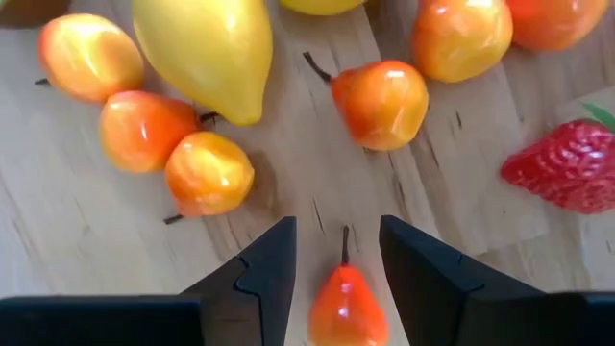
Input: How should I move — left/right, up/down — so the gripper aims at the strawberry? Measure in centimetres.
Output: Adjust 7.3 centimetres to the right and 2.1 centimetres up.
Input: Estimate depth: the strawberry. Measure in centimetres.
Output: Looks like 10.4 centimetres.
